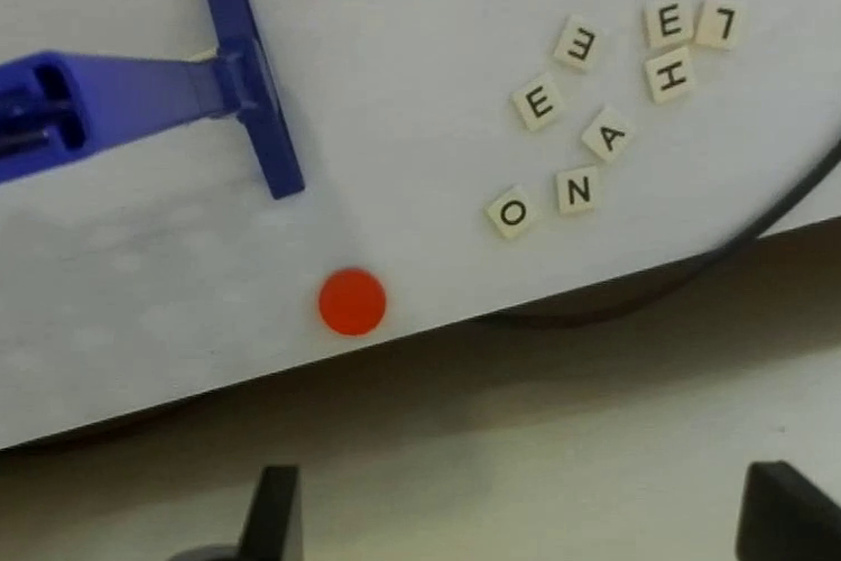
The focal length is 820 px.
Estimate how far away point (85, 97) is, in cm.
12.9
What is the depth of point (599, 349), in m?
0.49
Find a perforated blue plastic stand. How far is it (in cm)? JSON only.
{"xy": [15, 120], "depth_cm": 13.3}
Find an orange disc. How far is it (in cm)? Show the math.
Location: (353, 294)
Edges: (322, 287), (383, 317)
Span in the image = sqrt((383 - 322)**2 + (317 - 287)**2) = 68 px
Physical span ~ 3.2 cm
Distance from the camera = focal length * physical span / span in the image = 820 * 3.2 / 68 = 38.6 cm
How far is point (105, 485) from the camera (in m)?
0.48
